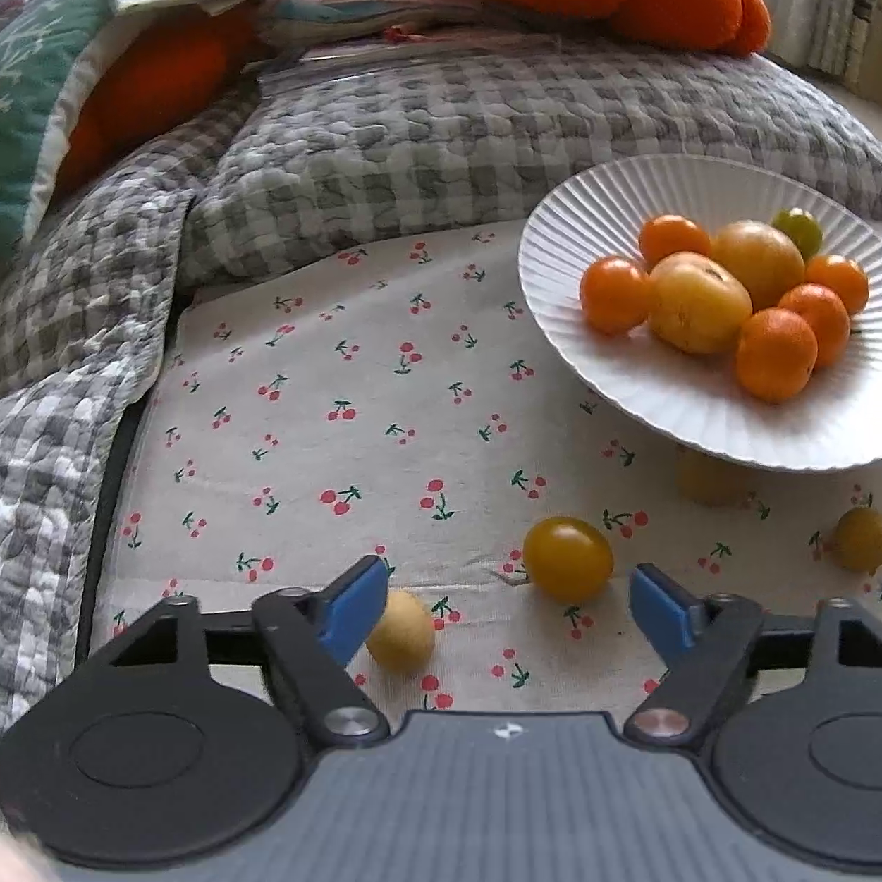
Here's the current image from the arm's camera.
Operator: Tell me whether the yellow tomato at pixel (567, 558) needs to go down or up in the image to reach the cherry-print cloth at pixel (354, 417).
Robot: up
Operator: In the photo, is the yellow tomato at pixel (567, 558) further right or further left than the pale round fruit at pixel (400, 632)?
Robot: right
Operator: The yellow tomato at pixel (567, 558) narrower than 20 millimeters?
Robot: no
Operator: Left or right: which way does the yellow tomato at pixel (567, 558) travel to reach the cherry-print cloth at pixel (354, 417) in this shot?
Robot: left
